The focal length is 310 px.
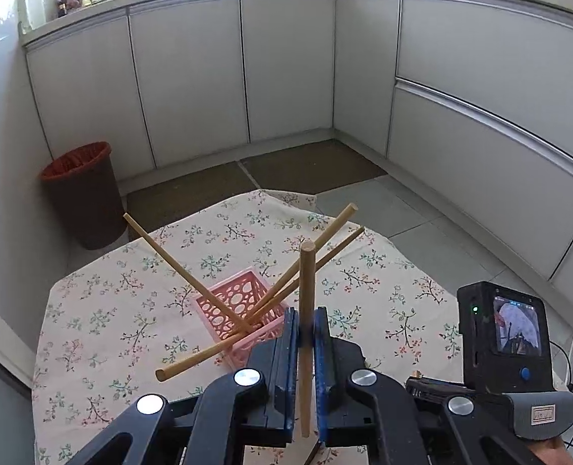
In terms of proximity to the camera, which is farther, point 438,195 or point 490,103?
point 438,195

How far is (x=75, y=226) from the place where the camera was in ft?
2.825

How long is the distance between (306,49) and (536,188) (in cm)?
98.8

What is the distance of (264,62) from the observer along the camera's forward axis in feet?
3.555

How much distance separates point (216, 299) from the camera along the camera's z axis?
0.283m

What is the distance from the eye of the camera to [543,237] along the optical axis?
23.14 inches

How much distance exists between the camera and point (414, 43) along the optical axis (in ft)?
2.555

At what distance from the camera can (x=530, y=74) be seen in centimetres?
48.0

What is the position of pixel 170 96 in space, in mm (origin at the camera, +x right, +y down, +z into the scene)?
(-433, -499, 1012)

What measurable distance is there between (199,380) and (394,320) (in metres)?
0.257

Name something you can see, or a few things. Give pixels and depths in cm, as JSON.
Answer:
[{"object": "worktop", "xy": [105, 315], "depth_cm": 40.3}, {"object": "wooden chopstick", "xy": [306, 294], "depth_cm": 11.4}]

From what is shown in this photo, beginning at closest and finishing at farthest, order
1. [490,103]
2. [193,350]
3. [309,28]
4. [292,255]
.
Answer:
1. [193,350]
2. [292,255]
3. [490,103]
4. [309,28]

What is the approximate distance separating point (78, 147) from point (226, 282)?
3.156ft

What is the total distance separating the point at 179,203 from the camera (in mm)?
1099

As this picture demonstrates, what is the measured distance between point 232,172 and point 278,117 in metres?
0.306

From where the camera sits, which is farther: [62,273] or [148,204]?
[148,204]

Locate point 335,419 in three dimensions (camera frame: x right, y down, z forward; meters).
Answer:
(0.011, 0.043, 0.061)

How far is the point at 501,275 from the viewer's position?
0.746m
